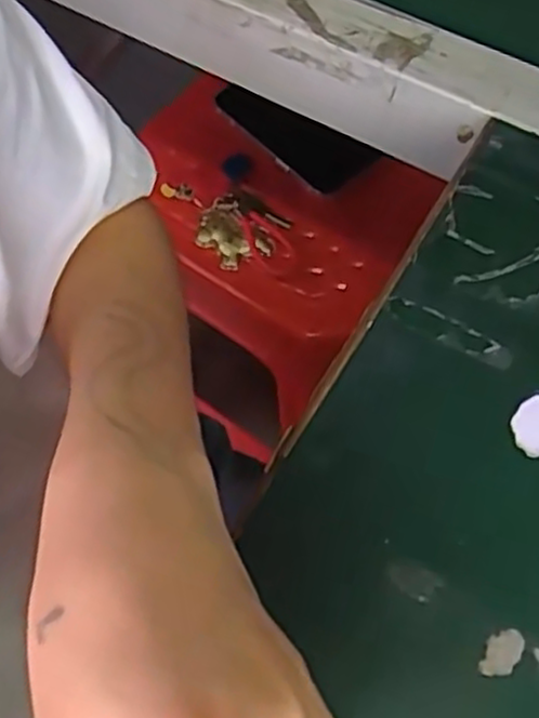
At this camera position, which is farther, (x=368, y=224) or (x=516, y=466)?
(x=368, y=224)

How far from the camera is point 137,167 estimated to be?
35.7cm

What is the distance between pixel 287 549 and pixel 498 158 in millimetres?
182

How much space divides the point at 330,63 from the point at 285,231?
0.953 ft

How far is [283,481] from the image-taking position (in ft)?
0.888

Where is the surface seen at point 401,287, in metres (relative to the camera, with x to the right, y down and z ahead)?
(0.052, -0.028, 0.297)

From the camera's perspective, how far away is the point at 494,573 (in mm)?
259

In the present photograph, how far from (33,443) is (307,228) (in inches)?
12.80

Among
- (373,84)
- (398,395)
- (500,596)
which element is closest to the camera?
(500,596)

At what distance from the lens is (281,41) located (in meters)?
0.365

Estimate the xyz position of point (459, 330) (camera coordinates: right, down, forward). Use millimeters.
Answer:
(73, -11, 289)

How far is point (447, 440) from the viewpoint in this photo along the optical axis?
0.906 feet

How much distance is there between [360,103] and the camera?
0.370 metres

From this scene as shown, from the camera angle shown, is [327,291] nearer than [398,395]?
No

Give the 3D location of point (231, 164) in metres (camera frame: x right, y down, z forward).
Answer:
(-0.034, -0.174, 0.673)

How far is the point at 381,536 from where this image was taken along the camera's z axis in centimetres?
26.5

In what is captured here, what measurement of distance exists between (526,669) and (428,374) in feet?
0.326

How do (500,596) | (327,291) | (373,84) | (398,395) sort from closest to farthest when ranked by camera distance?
(500,596), (398,395), (373,84), (327,291)

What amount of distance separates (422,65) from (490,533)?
21.1 centimetres

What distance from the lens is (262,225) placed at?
0.643 m

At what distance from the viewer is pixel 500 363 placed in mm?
284

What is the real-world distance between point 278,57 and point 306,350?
29.8cm
